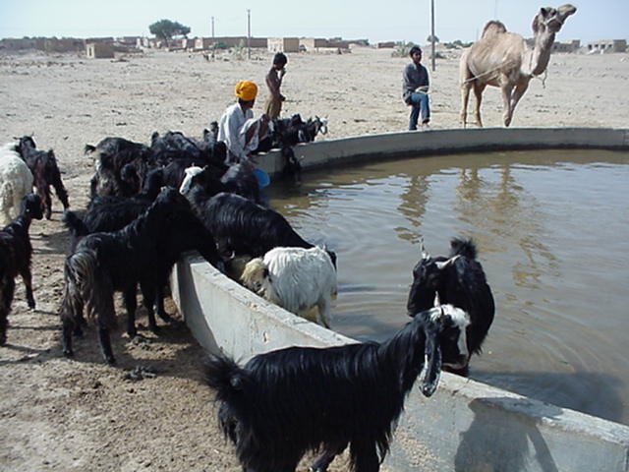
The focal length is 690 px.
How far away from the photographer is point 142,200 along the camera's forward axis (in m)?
6.86

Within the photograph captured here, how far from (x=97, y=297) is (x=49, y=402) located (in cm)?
86

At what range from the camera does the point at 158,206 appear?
5.84 meters

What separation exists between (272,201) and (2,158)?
13.3 feet

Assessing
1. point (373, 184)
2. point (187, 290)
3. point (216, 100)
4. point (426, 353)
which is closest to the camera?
point (426, 353)

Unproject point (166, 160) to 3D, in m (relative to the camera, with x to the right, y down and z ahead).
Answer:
(-1.83, -0.93, 8.57)

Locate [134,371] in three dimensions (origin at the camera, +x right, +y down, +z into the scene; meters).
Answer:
(-1.38, 1.03, 5.29)

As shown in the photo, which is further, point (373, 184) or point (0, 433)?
point (373, 184)

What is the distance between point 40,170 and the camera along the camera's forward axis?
8891mm

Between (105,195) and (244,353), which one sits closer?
(244,353)

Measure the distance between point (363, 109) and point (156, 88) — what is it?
10.2 m

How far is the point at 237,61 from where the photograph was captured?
46.0m

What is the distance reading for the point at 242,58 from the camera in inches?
1940

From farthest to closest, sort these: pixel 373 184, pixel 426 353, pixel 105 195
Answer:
pixel 373 184 > pixel 105 195 > pixel 426 353

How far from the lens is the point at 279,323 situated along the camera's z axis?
4688 mm

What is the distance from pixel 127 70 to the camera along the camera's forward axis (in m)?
38.1

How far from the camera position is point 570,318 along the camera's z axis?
264 inches

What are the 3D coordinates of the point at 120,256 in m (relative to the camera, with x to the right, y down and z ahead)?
(-1.56, 0.16, 5.56)

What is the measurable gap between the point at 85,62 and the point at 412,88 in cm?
3676

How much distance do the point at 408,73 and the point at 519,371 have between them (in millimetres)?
10367

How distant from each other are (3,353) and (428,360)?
3763mm

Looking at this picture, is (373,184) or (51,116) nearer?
(373,184)

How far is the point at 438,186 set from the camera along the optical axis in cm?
1202
